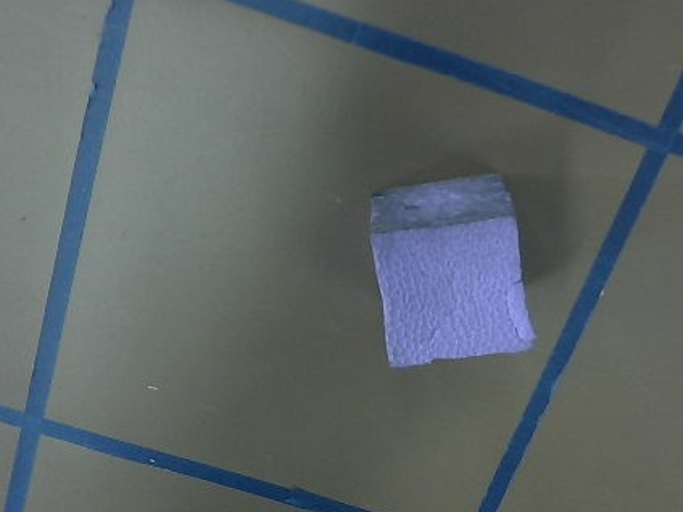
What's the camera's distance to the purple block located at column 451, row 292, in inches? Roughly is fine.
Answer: 11 inches, roughly.
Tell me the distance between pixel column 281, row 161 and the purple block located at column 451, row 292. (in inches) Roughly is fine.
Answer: About 4 inches.
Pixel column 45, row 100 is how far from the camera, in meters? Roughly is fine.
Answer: Maybe 0.33 meters.
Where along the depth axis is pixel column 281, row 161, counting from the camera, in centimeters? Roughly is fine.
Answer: 33 centimeters or so.
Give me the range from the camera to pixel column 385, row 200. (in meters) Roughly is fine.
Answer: Roughly 0.33 meters.
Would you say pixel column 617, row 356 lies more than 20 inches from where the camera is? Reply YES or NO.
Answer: NO
